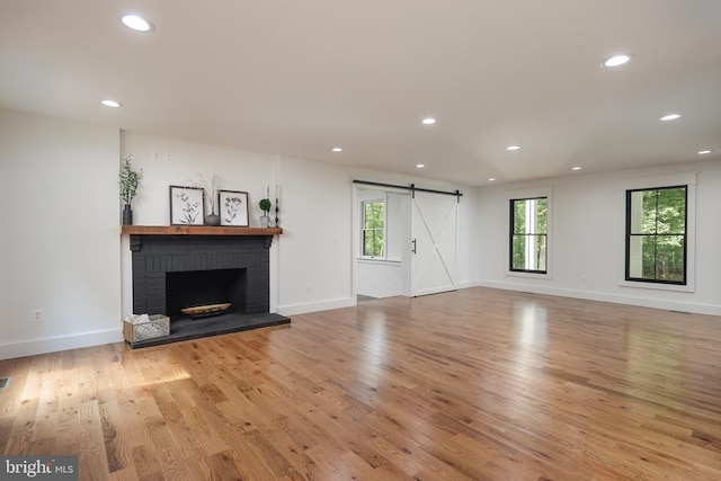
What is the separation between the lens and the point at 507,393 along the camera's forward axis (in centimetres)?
293

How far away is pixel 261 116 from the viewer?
385 centimetres

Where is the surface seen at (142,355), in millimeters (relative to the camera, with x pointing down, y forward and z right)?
(1211, 3852, -2298)

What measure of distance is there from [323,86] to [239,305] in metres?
3.76

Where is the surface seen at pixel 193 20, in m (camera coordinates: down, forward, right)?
(-1.29, 2.15, -0.98)

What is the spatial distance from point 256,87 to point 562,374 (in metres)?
3.73

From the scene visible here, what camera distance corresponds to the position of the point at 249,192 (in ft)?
18.0

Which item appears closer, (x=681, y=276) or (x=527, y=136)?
(x=527, y=136)

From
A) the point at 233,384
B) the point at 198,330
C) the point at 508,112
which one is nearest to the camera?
the point at 233,384

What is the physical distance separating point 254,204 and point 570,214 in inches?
249

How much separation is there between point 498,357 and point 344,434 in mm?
2139

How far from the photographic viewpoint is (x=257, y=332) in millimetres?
4750

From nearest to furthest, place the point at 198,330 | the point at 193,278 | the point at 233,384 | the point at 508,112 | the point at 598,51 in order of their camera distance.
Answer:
the point at 598,51, the point at 233,384, the point at 508,112, the point at 198,330, the point at 193,278

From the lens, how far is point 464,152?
5.47 metres

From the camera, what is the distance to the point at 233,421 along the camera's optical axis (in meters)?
2.47

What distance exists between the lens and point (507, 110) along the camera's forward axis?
3.64 meters

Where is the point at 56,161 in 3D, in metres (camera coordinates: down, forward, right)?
(-0.86, 3.98, -3.30)

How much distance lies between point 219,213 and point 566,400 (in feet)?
15.0

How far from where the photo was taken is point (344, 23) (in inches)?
85.3

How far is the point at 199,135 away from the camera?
460 cm

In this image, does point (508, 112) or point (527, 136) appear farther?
point (527, 136)

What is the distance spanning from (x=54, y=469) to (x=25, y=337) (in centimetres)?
264

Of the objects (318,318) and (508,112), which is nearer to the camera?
(508,112)
